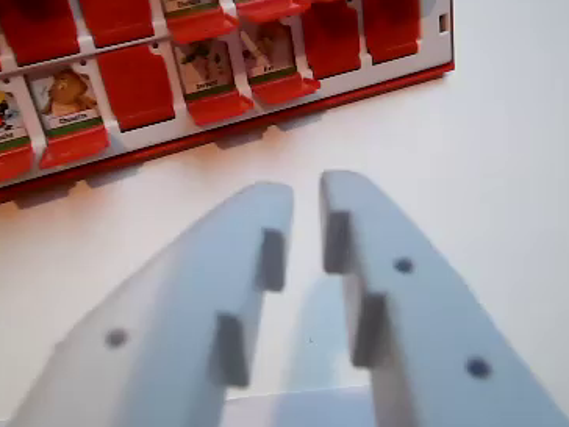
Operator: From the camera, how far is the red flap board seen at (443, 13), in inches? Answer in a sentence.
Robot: From the viewpoint of this photo, the red flap board seen at (443, 13) is 10.3in away.
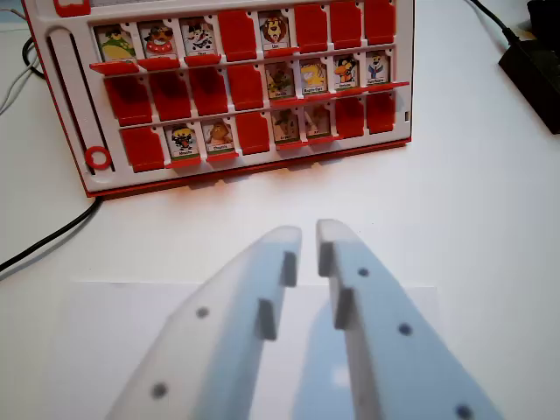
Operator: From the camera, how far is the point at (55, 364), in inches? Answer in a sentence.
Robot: From the viewpoint of this photo, the point at (55, 364) is 8.2in away.
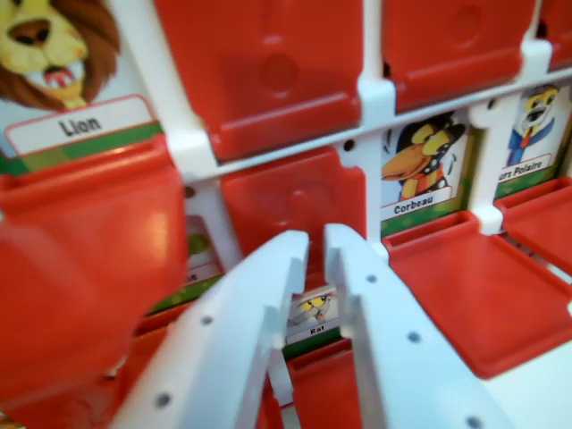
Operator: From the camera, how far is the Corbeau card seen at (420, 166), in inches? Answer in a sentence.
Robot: From the viewpoint of this photo, the Corbeau card seen at (420, 166) is 2.9in away.
